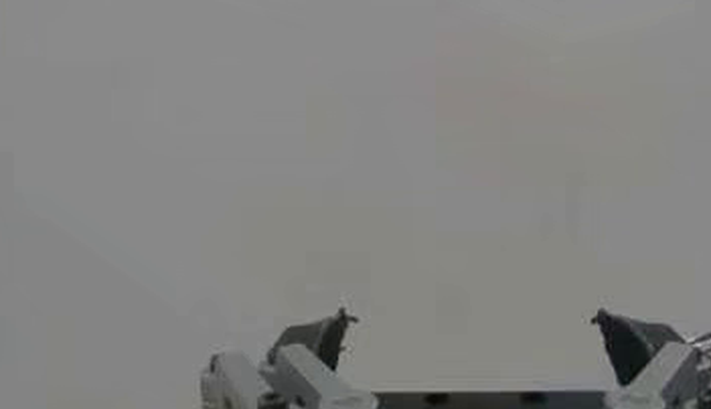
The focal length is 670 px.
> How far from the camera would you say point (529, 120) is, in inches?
24.3 in.
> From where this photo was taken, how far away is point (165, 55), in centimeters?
About 63.9 cm.
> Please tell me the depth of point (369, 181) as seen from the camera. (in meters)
Roughly 0.634 m.
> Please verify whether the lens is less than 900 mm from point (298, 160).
yes
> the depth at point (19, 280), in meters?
Estimated at 0.654 m.
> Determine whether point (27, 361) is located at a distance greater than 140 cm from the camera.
no
